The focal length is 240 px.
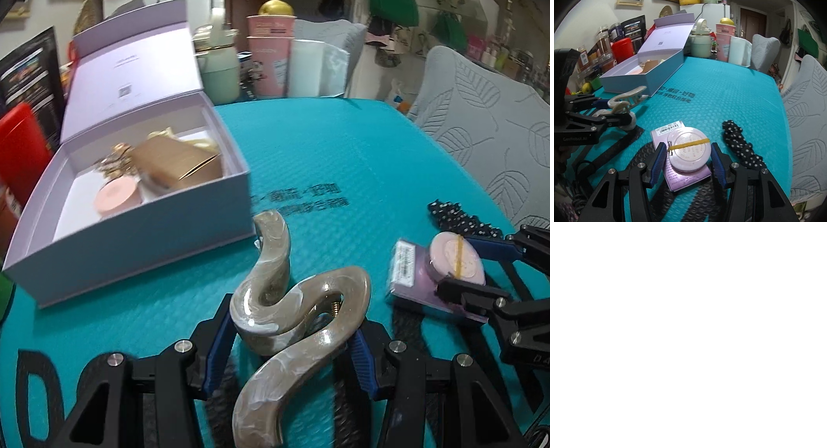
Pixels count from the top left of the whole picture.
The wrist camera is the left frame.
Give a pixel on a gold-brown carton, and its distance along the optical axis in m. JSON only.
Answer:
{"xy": [179, 165], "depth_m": 0.184}

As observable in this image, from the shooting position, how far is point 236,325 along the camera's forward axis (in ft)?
0.299

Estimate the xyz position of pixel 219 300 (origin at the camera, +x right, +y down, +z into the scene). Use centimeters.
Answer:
(-3.7, 4.9, 14.9)

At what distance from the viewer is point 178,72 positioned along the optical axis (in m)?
0.277

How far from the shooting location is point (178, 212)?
5.59 inches

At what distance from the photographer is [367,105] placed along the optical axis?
386 mm

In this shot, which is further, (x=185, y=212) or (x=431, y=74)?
(x=431, y=74)

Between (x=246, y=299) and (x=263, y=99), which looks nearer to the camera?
(x=246, y=299)

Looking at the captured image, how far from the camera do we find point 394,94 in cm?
165.5

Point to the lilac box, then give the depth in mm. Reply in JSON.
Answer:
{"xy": [132, 223], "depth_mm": 131}

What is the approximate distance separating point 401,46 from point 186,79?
6.722ft

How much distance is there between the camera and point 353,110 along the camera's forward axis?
0.361 meters

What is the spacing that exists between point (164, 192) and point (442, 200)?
291mm

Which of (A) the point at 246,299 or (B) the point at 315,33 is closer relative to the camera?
(A) the point at 246,299

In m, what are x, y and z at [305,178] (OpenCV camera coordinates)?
(0.030, -0.046, 0.236)

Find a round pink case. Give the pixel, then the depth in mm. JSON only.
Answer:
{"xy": [117, 198], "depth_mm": 183}

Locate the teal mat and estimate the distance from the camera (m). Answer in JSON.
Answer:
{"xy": [347, 149], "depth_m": 0.277}

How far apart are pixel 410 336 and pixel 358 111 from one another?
1.170ft

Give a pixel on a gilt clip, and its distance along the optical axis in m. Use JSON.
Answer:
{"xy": [119, 161], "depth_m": 0.224}

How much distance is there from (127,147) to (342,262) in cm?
26.3

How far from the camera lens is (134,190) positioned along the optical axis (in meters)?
0.188

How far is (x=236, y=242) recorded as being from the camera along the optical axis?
0.594 feet
